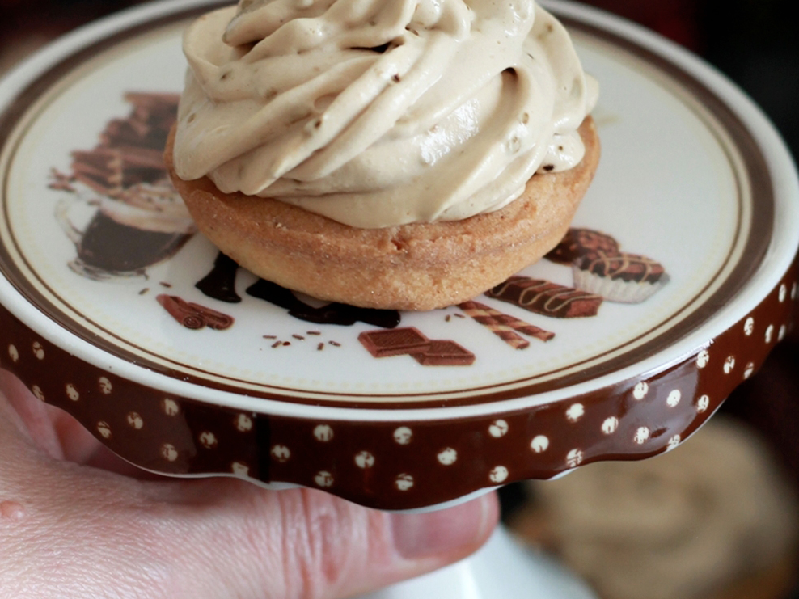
What's the spatial distance between the blurred tartlet in background near 677,546 and the tartlet near 391,250? A rough figure will do.
Answer:
About 20cm apart.
How far from the camera would you say the blurred tartlet in background near 677,546 is? A rough figure will do.
Answer:
I'd say 48cm.
Where along the depth axis is the tartlet near 391,250, counting from the camera? A rough figure will do.
Answer:
The tartlet near 391,250 sits about 31cm away.
